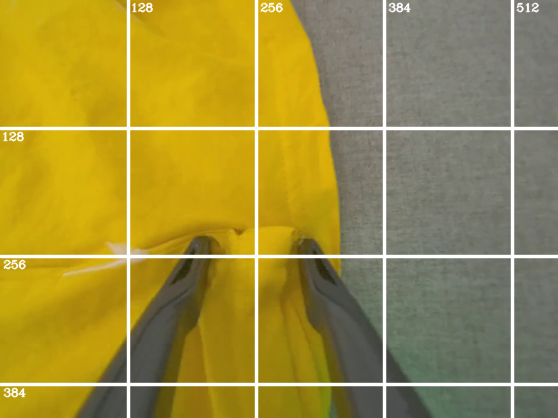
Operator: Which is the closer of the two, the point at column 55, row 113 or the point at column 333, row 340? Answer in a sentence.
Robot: For the point at column 55, row 113 versus the point at column 333, row 340, closer to the camera is the point at column 333, row 340.
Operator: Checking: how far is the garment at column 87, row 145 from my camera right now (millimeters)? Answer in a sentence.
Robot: Measured from the camera, the garment at column 87, row 145 is 101mm away.
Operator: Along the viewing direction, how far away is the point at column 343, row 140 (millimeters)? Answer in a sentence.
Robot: The point at column 343, row 140 appears at a camera distance of 111mm.
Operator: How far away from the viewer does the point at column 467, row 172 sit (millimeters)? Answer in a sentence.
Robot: From the viewpoint of this photo, the point at column 467, row 172 is 105mm away.
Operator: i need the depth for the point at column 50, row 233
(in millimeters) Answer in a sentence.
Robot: The point at column 50, row 233 appears at a camera distance of 99mm.
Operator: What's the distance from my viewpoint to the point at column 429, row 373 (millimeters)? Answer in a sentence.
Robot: Looking through the camera, the point at column 429, row 373 is about 90mm away.
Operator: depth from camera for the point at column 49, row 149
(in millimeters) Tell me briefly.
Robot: The depth of the point at column 49, row 149 is 109mm.
